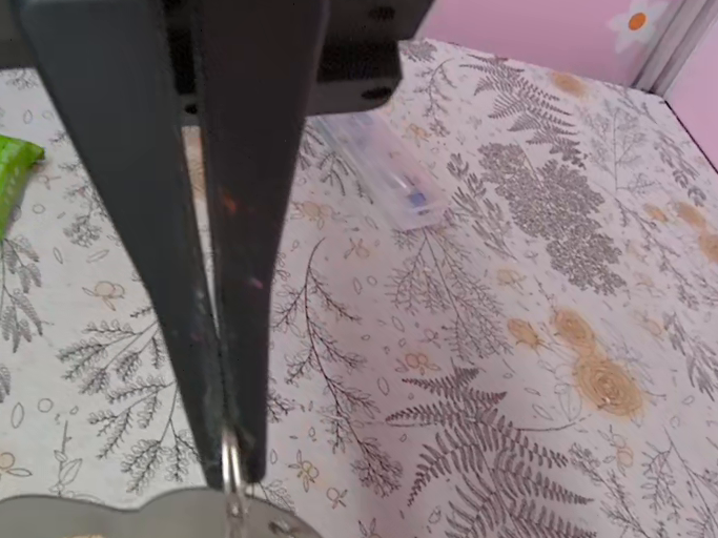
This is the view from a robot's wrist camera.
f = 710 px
depth of the surface at <559, 420>
Use inches. Round it.
=> 15 inches
depth of the surface at <654, 351>
Use inches. Round it.
=> 18 inches
depth of the surface at <380, 39>
Use inches. Round it.
=> 6 inches
depth of the surface at <510, 270>
Use inches. Round it.
=> 18 inches
depth of the surface at <178, 214>
Use inches. Round it.
=> 4 inches
depth of the surface at <527, 81>
Use inches. Round it.
=> 27 inches
Compute the depth of the surface at <68, 25> in camera coordinates. Use inches. Round it.
=> 4 inches
